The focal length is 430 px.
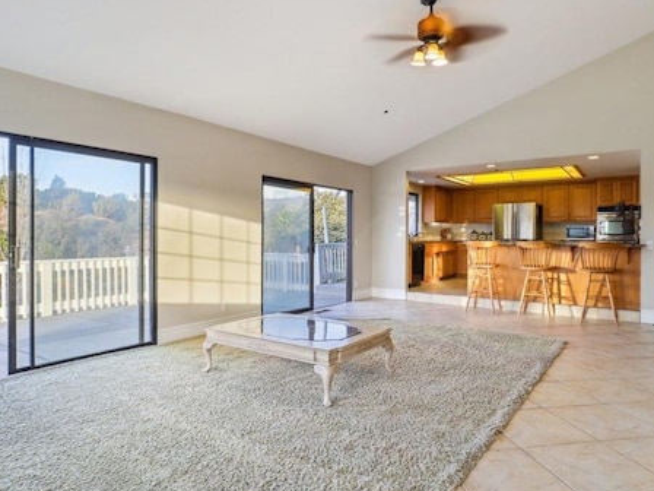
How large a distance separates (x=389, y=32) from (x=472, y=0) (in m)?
0.81

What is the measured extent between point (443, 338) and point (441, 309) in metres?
2.10

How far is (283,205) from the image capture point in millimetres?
6370

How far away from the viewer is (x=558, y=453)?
236cm

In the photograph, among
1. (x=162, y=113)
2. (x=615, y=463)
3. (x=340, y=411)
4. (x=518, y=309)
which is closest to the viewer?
(x=615, y=463)

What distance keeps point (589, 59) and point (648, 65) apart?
67cm

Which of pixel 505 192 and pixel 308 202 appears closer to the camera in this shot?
pixel 308 202

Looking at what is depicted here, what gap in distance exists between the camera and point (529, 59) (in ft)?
17.9

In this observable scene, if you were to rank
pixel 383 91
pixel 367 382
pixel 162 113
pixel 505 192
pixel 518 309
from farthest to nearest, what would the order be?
pixel 505 192, pixel 518 309, pixel 383 91, pixel 162 113, pixel 367 382

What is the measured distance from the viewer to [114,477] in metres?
2.04

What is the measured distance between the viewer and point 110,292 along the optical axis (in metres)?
4.37

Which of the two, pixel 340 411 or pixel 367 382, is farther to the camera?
pixel 367 382

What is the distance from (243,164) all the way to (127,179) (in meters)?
1.55

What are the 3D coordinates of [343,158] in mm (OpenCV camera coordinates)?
(281, -1478, 7405)

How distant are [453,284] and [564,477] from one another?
724 cm

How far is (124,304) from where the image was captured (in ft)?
14.7

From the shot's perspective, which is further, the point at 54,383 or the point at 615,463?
the point at 54,383

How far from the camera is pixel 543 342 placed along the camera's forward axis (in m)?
4.65

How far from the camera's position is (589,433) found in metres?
2.60

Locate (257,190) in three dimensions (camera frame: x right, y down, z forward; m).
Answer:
(-0.93, -0.73, 5.79)

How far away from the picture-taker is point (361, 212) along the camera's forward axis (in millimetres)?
7890

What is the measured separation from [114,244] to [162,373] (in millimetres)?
1521

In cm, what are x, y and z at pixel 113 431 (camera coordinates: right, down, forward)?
(-127, 110, 252)
